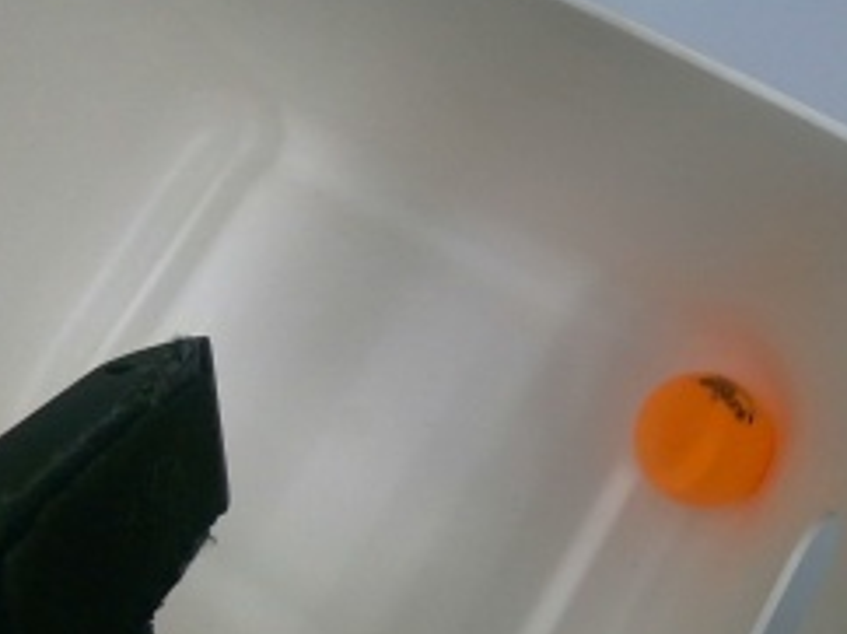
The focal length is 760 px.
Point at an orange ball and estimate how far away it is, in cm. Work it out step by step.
Location: (708, 436)
Edges: (635, 420), (780, 462)
Span in the image = √((780 - 635)² + (462 - 420)²) = 151 px
Real span ≈ 4.5 cm
Depth = focal length × real span / span in the image = 760 × 4.5 / 151 = 22.6 cm
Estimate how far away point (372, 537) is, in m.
0.25
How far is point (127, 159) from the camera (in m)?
0.27
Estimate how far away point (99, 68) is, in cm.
24.3
